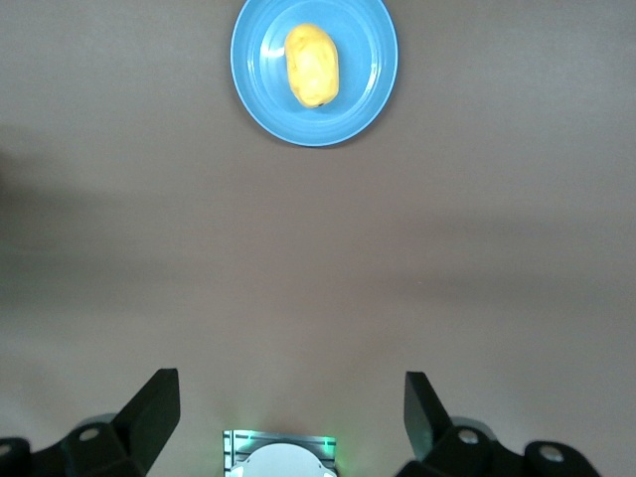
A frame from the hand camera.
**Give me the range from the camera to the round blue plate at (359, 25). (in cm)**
45.6 centimetres

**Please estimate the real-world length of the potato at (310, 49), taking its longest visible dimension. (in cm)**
8.9 centimetres

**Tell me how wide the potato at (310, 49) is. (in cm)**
5.7 centimetres

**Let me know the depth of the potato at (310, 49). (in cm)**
42.6 centimetres

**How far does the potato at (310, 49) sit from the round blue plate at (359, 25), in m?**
0.078 metres

